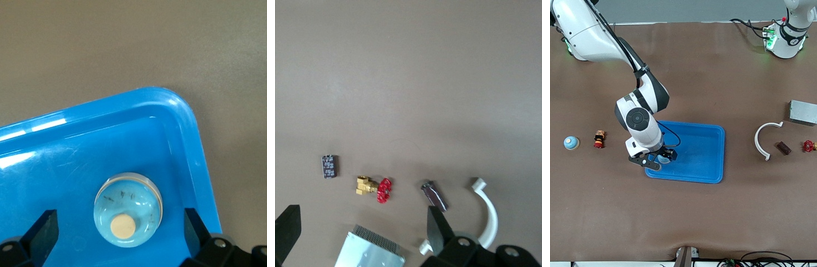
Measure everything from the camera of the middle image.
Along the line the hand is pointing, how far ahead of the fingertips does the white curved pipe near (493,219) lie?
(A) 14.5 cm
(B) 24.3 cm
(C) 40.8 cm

B

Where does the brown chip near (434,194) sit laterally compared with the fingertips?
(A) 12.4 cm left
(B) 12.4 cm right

B

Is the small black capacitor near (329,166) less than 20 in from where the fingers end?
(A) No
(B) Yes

B

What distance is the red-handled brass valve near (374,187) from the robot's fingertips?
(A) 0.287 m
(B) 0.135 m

A

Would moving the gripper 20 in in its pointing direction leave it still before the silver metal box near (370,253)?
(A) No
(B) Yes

A

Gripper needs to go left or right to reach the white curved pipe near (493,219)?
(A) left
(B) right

B

